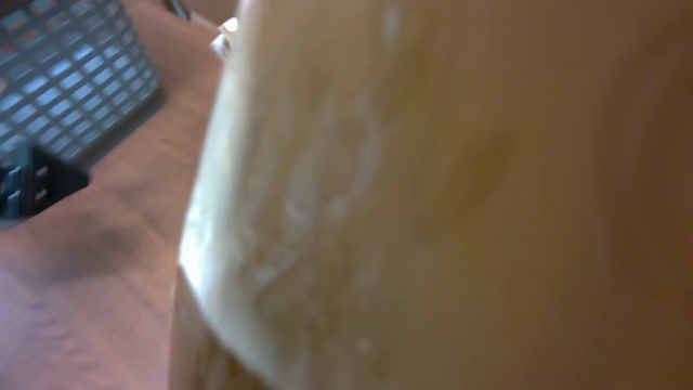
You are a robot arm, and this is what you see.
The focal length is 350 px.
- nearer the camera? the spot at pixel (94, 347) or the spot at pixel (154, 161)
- The spot at pixel (94, 347).
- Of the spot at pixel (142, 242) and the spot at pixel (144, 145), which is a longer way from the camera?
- The spot at pixel (144, 145).
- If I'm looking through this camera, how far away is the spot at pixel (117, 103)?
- 55 cm.
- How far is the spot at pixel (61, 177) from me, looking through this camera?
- 35 cm.
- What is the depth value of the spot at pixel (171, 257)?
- 50 cm.
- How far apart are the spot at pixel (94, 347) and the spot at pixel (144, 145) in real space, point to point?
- 33 cm.
